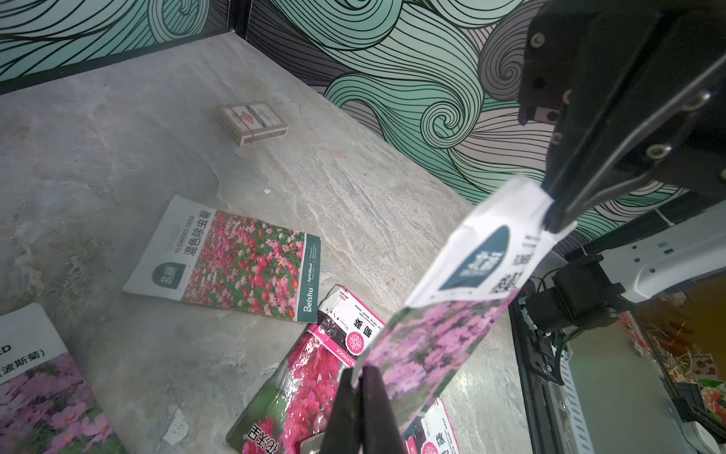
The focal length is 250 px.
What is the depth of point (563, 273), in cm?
41.3
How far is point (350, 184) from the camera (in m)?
0.435
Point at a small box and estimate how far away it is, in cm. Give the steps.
Pixel: (250, 122)
Edge pixels: (223, 126), (281, 119)
Size in the image = √((281 - 223)² + (126 - 119)²) = 58 px
Physical size ≈ 8.8 cm
Distance = focal length × physical size / size in the image = 250 × 8.8 / 58 = 37.9 cm
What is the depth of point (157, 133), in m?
0.315
